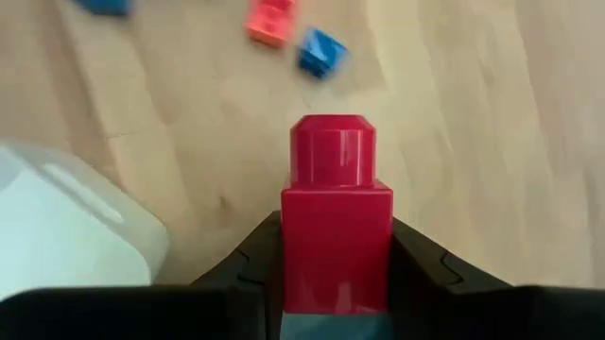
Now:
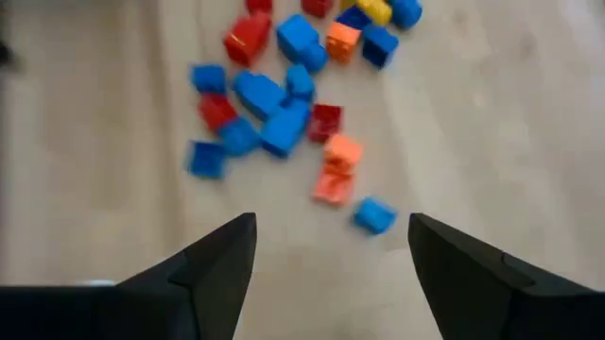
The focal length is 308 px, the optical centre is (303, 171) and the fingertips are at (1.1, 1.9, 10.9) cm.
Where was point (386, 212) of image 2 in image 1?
[339, 46]
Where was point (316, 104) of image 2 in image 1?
out of view
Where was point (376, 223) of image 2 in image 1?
[327, 61]
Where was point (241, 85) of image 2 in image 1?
out of view
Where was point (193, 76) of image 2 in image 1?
out of view
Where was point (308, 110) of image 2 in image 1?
out of view
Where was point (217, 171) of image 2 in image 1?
[121, 6]
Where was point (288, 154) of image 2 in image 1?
out of view
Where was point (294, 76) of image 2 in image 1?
out of view
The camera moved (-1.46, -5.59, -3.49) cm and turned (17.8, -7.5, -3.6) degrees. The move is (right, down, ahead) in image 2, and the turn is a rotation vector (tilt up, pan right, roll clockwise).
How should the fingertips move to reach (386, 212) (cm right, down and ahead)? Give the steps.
Match in image 1: (339, 46)
Lens distortion: small
Corrected for the turn = (339, 46) rotated by (-17.8, 7.5, 3.6) degrees = (382, 150)
Parallax in y = 150 − 212 = -62 px
Pixels from centre = 150 − 171 = -21 px
Depth = (focal length × move down − pixels from centre × move ahead) ÷ parallax = (308 × (-5.59) − (-21) × (-3.49)) ÷ (-62) = (-1721.72 − 73.29) ÷ (-62) = -1795.01 ÷ (-62) = 29.0 cm
Right of the camera = (x − centre x) × depth ÷ focal length = (386 − 303) × 29.0 ÷ 308 = 7.8 cm
Down from the camera = (y − centre y) × depth ÷ focal length = (212 − 171) × 29.0 ÷ 308 = 3.9 cm
Offset = (right, down, depth) − fingertips = (7.8, 3.9, 29.0) − (1.1, 1.9, 10.9) = (6.7, 2.0, 18.1) cm
Between the fingers? no
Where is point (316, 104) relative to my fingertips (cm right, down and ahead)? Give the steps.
Match in image 1: out of view, so can't triangulate
Depth by eye ≈ 31.3 cm
Right of the camera = (x − centre x) × depth ÷ focal length = (316 − 303) × 31.3 ÷ 308 = 1.3 cm
Down from the camera = (y − centre y) × depth ÷ focal length = (104 − 171) × 31.3 ÷ 308 = -6.8 cm
Offset = (right, down, depth) − fingertips = (1.3, -6.8, 31.3) − (1.1, 1.9, 10.9) = (0.2, -8.7, 20.4) cm
Between the fingers? no
